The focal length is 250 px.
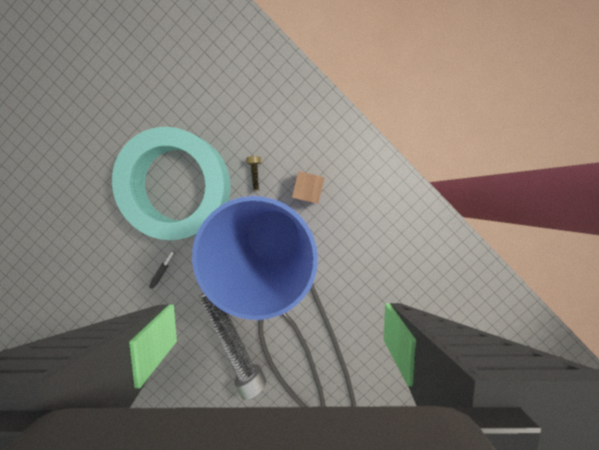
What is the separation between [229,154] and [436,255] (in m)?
0.250

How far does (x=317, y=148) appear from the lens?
26.7 centimetres

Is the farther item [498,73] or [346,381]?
[498,73]

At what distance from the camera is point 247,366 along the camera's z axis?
0.276m

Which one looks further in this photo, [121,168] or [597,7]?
[597,7]

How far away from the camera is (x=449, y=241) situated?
27.5 centimetres

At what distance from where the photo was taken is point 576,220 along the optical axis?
30.2cm

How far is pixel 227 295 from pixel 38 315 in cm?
27.3

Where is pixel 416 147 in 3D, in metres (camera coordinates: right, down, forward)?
(0.413, -0.274, 0.881)

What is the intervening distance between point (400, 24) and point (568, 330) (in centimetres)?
97.1

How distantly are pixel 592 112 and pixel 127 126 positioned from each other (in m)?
1.355

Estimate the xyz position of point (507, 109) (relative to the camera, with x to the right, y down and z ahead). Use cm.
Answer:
(71.8, -40.0, 85.8)

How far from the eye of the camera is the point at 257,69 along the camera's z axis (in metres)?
0.260

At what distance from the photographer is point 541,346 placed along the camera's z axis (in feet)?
0.935

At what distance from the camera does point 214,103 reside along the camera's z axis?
265 millimetres

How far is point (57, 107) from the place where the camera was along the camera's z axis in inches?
10.63

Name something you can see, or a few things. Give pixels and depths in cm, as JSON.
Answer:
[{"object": "cube", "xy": [308, 187], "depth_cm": 24.6}, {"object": "plug", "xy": [160, 271], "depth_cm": 27.9}, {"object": "cup", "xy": [255, 258], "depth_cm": 26.8}, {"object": "bolt", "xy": [254, 170], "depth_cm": 26.2}]
